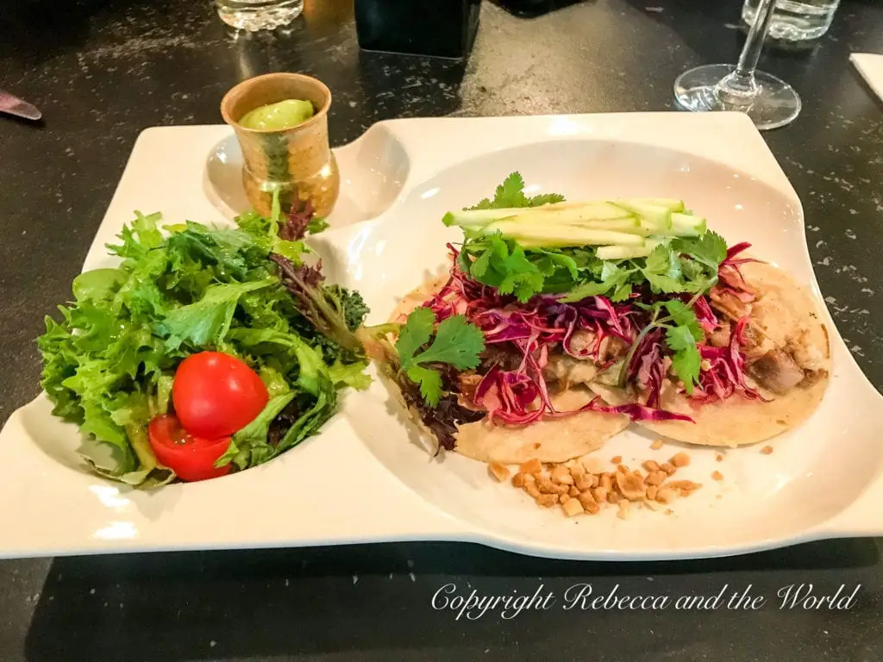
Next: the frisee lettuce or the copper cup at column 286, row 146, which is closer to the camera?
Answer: the frisee lettuce
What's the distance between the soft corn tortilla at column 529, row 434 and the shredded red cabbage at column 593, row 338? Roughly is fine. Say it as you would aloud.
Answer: six centimetres
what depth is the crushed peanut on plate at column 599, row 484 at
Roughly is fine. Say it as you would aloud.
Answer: forty centimetres
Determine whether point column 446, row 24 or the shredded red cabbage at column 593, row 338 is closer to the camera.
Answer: the shredded red cabbage at column 593, row 338
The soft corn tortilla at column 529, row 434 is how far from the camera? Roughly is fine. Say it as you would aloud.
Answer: forty-three centimetres
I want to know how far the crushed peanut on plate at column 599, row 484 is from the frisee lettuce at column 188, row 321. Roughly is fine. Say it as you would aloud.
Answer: nineteen centimetres
